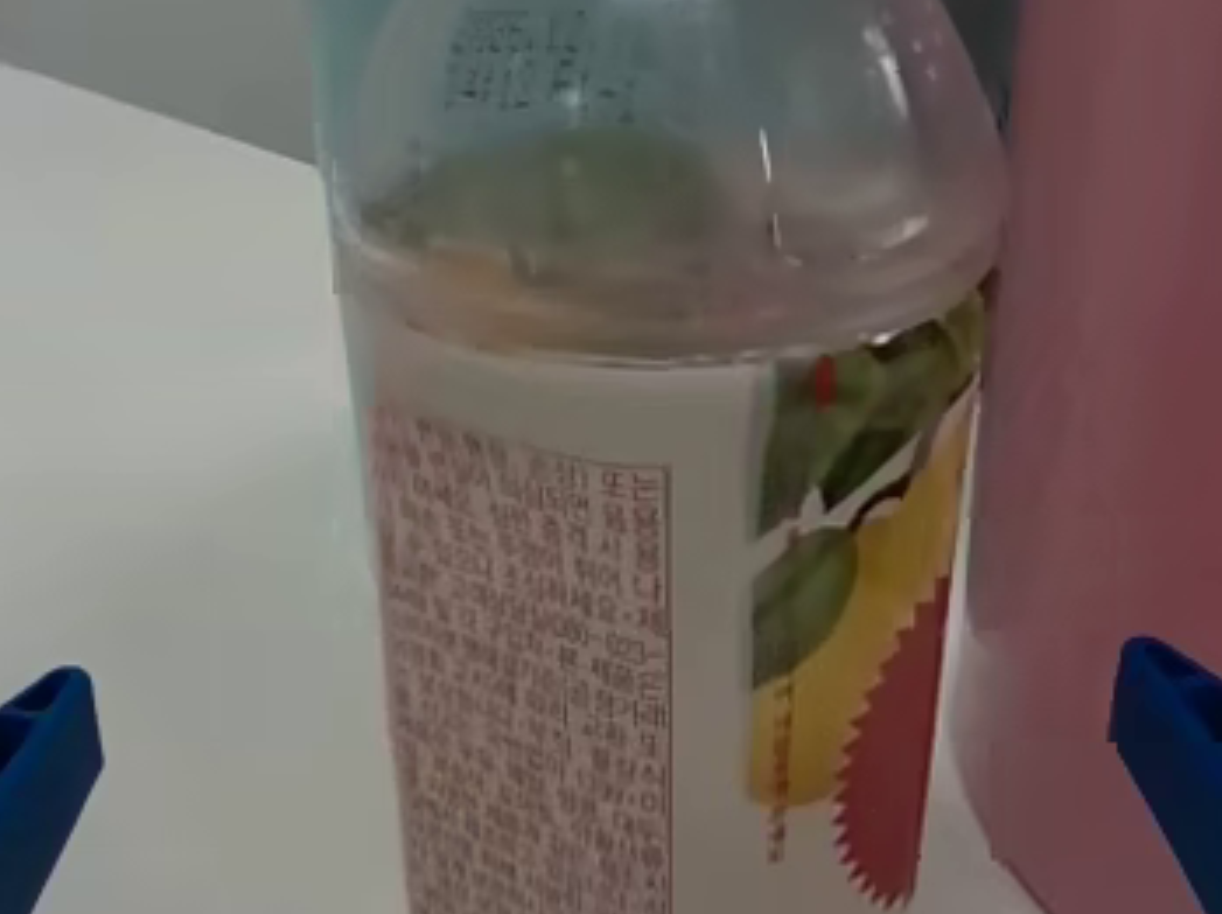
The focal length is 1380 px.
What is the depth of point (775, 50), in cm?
11.5
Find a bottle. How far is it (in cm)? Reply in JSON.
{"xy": [667, 400], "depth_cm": 11.4}
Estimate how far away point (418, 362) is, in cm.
12.2
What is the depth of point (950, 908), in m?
0.232
